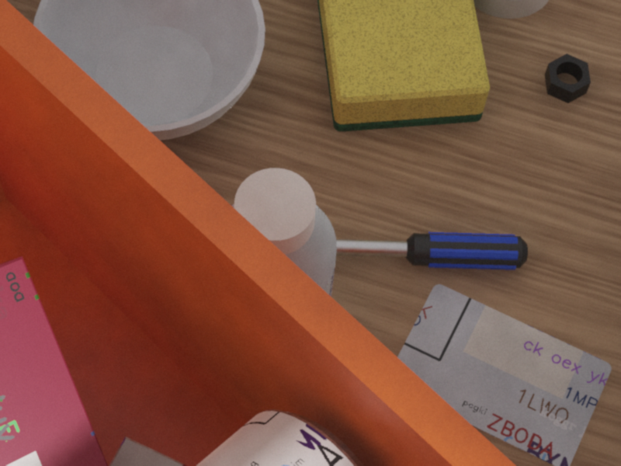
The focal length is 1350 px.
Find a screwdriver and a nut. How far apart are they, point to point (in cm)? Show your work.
Screwdriver: at (445, 250), depth: about 60.1 cm
Nut: at (570, 68), depth: about 65.8 cm
Difference across the image: about 11.0 cm
Depth difference = 65.8 - 60.1 = 5.7 cm
Straight-line distance = sqrt(difference across the image^2 + depth difference^2) = sqrt(11.0^2 + 5.7^2) = 12.4 cm
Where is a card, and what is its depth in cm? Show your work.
Location: (505, 375)
Opposite edges: (410, 334), (590, 418)
Size in the image = sqrt((590 - 410)^2 + (418 - 334)^2) = 199 px
Physical size: about 8.6 cm
Distance from the camera = focal length * physical size / size in the image = 1350 * 8.6 / 199 = 58.3 cm
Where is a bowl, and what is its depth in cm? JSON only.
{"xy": [161, 54], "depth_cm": 65.5}
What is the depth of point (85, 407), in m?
0.58
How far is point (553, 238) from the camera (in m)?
0.62
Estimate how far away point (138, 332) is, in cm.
59.2
